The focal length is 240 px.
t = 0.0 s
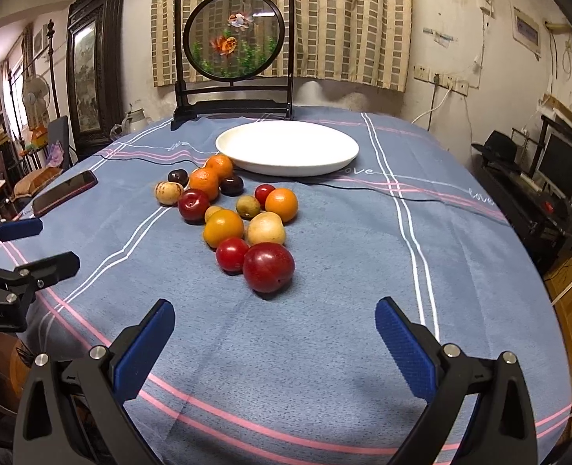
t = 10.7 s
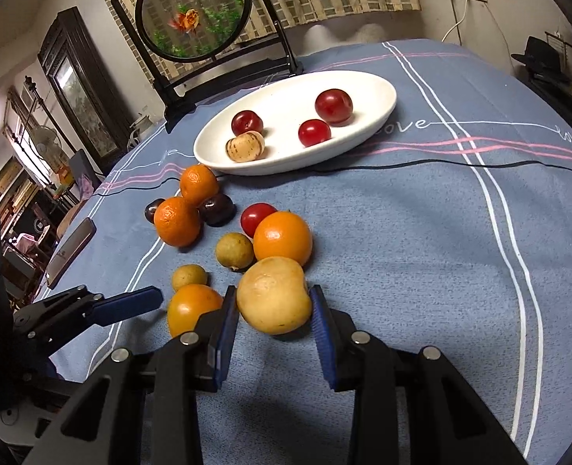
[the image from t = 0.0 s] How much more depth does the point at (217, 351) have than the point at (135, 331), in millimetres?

Roughly 76mm.

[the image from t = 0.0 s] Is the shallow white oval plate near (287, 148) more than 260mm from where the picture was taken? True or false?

True.

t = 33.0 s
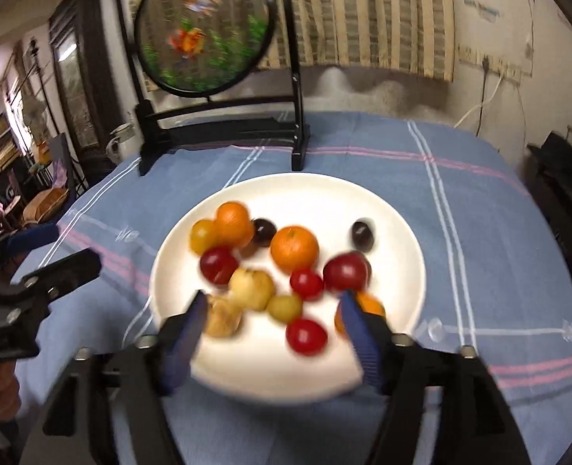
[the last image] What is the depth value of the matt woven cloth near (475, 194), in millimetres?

Estimated at 267mm.

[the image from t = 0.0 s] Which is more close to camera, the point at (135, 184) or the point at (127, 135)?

The point at (135, 184) is closer to the camera.

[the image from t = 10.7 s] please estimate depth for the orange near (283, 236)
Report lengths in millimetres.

It's about 138mm away.

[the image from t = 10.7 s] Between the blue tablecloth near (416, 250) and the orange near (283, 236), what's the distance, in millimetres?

Just about 81mm.

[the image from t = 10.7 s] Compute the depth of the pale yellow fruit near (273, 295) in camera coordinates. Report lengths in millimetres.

The pale yellow fruit near (273, 295) sits about 102mm away.

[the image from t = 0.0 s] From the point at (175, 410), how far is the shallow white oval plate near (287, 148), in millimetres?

Roughly 438mm in a straight line.

